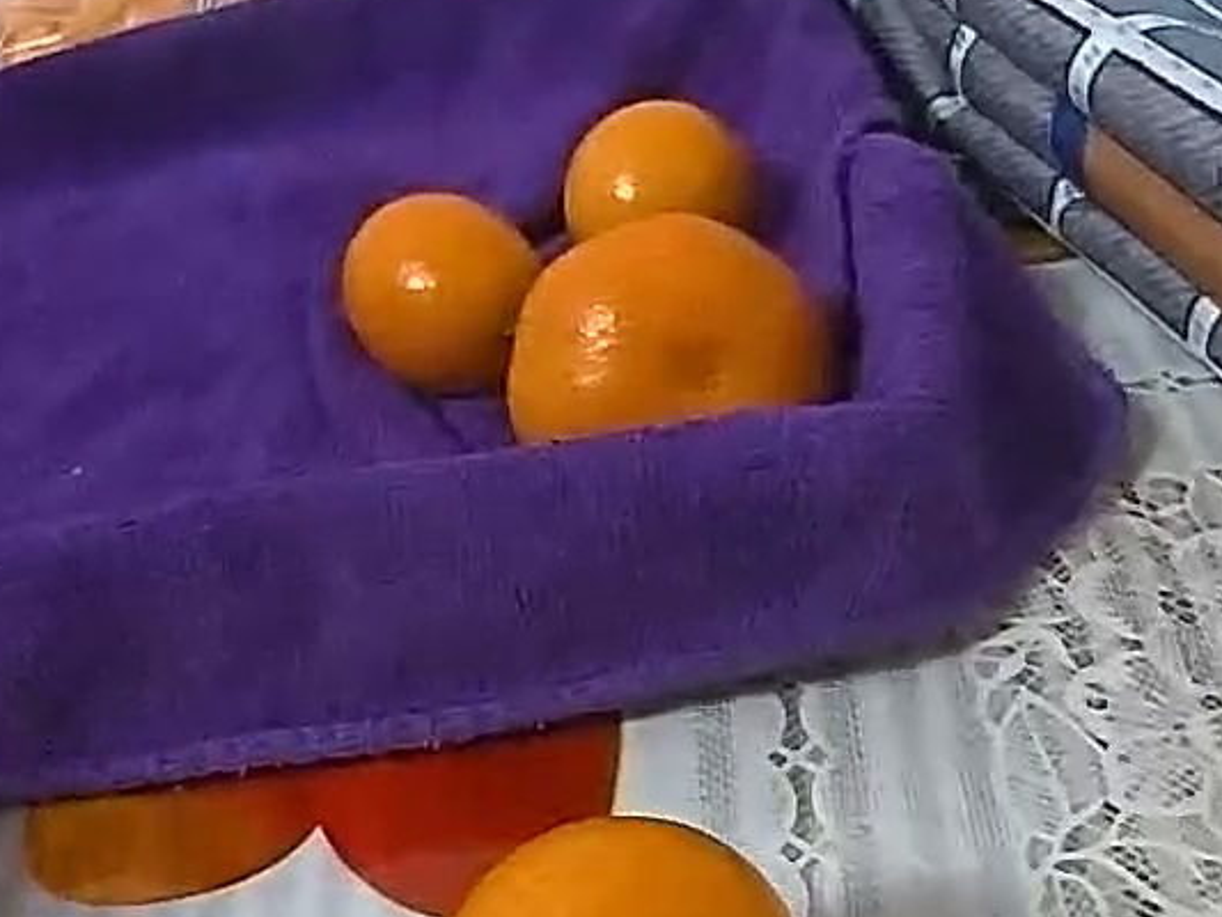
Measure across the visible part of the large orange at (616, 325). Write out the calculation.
True size ≈ 3.9 cm
Edges: (512, 342), (811, 296)
Apparent size = √((811 - 512)² + (342 - 296)²) = 303 px
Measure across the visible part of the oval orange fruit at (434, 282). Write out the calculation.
True size ≈ 3.1 cm
Edges: (399, 378), (466, 198)
Apparent size = √((466 - 399)² + (378 - 198)²) = 192 px
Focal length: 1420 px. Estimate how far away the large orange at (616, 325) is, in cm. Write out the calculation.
Depth = focal length × true size / apparent size = 1420 × 3.9 / 303 = 18.3 cm
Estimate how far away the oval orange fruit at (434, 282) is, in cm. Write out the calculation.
Depth = focal length × true size / apparent size = 1420 × 3.1 / 192 = 22.9 cm
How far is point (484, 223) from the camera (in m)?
0.216
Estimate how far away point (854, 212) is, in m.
0.196
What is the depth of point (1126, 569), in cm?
18.3
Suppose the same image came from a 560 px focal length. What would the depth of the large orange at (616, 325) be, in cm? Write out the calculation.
Depth = focal length × true size / apparent size = 560 × 3.9 / 303 = 7.2 cm
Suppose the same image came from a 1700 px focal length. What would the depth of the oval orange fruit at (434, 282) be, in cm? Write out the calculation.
Depth = focal length × true size / apparent size = 1700 × 3.1 / 192 = 27.4 cm
